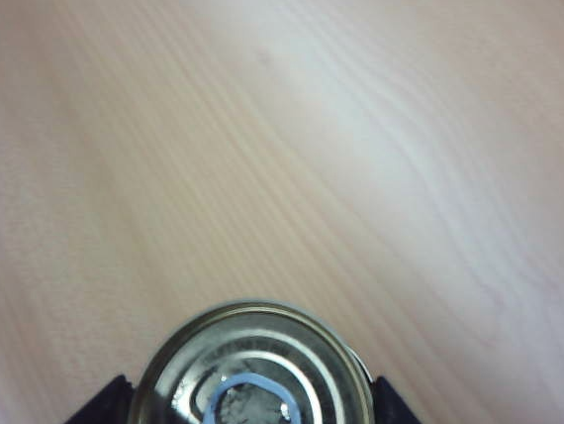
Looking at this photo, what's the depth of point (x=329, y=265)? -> 19.5 cm
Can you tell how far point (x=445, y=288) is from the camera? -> 19.1 cm
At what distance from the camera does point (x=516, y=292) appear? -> 19.0 cm
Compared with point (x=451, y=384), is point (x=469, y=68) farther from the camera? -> yep
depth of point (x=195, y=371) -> 10.2 cm
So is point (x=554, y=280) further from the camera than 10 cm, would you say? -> yep
